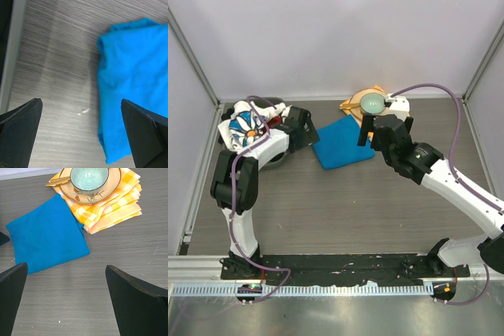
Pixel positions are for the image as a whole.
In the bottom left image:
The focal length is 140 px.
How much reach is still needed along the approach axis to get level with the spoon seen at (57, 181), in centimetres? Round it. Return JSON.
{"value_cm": 39}
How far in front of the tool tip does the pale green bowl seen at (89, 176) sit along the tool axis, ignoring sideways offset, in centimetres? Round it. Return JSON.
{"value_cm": 36}
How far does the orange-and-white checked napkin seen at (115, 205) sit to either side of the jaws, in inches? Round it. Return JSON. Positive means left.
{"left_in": -6}
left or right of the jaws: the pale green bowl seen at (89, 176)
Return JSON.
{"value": "right"}
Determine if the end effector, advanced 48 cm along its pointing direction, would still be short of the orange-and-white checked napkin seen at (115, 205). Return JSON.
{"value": false}
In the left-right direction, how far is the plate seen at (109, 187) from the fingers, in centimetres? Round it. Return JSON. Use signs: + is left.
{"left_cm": -13}
